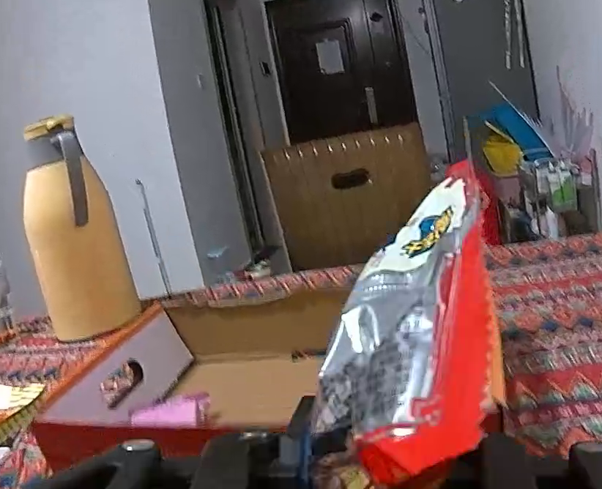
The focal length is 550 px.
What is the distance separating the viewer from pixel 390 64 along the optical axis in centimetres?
468.6

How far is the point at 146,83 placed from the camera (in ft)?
9.361

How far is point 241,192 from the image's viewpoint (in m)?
3.904

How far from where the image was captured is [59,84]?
294.7 cm

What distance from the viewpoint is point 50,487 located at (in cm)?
7.3

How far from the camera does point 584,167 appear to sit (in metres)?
1.894

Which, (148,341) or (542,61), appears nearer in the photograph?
(148,341)

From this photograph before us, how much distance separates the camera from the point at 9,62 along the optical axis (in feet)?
9.751

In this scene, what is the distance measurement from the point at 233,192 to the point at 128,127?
99.3cm

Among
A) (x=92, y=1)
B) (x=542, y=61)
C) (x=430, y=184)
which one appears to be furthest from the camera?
(x=92, y=1)

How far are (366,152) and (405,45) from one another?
12.208 feet

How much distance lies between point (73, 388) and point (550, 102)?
2675mm

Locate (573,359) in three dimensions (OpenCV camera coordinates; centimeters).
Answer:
(22.0, 9.3, 39.7)

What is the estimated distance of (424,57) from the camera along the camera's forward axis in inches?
180.18

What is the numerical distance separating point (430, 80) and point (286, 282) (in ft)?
14.158

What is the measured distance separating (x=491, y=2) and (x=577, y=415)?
9.831 feet

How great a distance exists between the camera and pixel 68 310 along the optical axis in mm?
717

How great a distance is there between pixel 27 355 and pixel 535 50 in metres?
2.797

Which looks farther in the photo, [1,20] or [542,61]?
[1,20]

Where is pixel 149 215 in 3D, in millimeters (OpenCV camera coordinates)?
(-869, -171, 3046)

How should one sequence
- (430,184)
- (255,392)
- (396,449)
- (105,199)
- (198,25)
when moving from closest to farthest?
(396,449)
(255,392)
(105,199)
(430,184)
(198,25)

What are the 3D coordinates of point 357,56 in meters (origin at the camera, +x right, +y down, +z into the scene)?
(0.476, -1.715, 4.727)

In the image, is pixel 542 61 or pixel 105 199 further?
pixel 542 61
